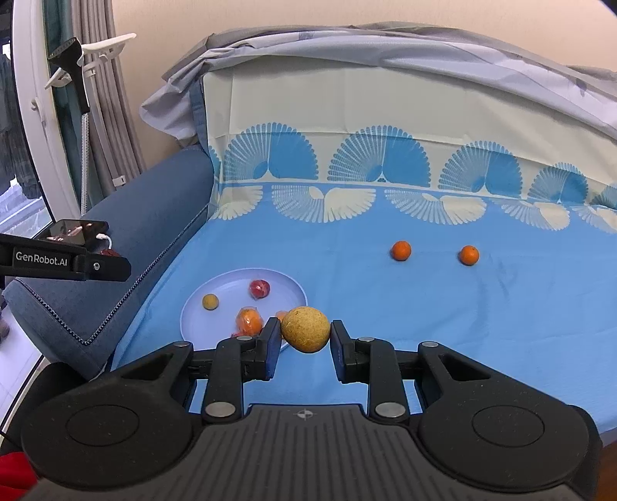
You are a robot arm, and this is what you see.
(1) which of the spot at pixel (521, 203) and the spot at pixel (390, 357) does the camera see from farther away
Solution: When the spot at pixel (521, 203) and the spot at pixel (390, 357) are compared by camera distance, the farther is the spot at pixel (521, 203).
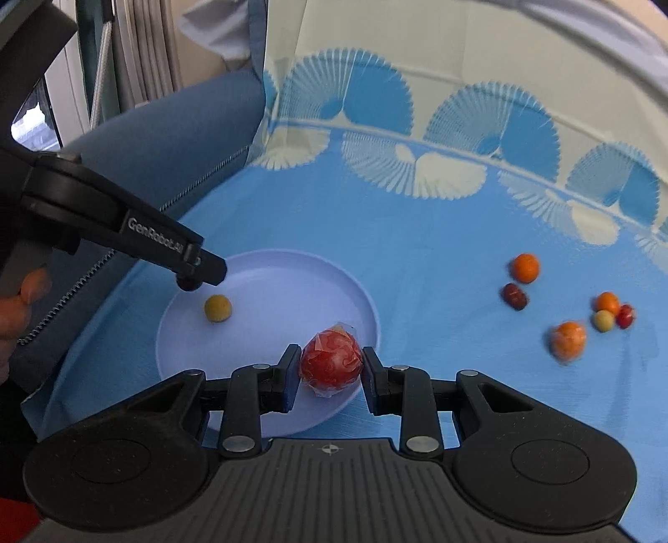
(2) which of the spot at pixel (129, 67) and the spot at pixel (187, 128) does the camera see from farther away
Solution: When the spot at pixel (129, 67) and the spot at pixel (187, 128) are compared by camera distance, the farther is the spot at pixel (129, 67).
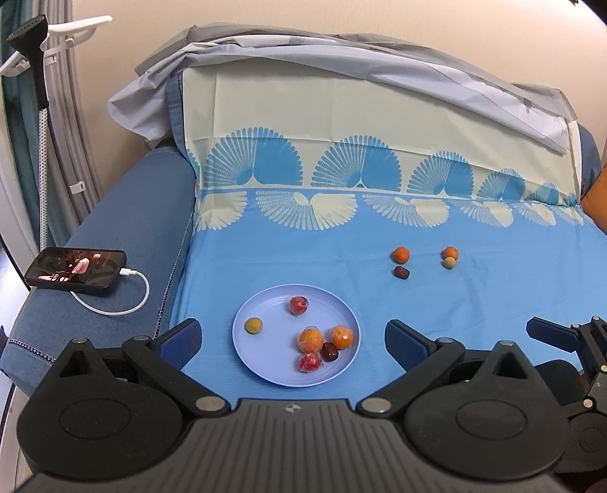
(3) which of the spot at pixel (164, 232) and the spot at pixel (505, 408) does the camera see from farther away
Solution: When the spot at pixel (164, 232) and the spot at pixel (505, 408) are compared by camera distance, the farther is the spot at pixel (164, 232).
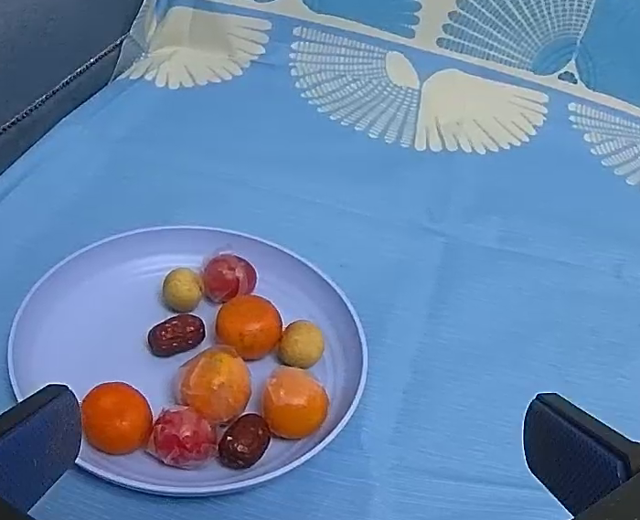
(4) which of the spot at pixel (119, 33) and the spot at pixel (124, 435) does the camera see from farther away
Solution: When the spot at pixel (119, 33) and the spot at pixel (124, 435) are compared by camera distance, the farther is the spot at pixel (119, 33).
